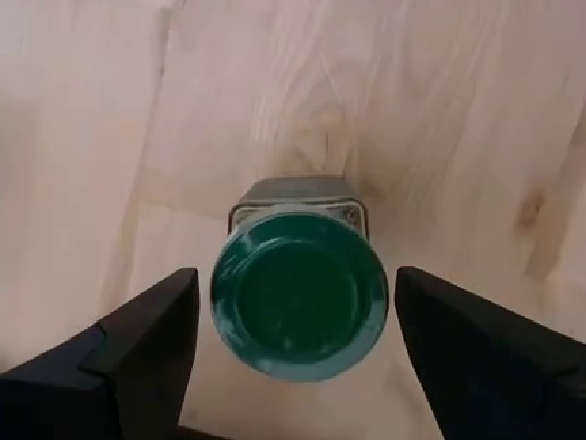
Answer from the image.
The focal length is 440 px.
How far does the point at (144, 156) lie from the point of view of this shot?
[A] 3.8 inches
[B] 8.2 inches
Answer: B
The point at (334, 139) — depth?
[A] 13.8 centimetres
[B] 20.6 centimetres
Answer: B
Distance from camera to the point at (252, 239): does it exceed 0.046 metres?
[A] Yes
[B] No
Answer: A
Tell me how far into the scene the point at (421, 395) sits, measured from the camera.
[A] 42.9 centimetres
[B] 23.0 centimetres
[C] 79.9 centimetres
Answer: B
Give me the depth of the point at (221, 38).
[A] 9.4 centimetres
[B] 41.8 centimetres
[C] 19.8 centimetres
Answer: C
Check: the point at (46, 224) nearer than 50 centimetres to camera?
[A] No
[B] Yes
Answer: B
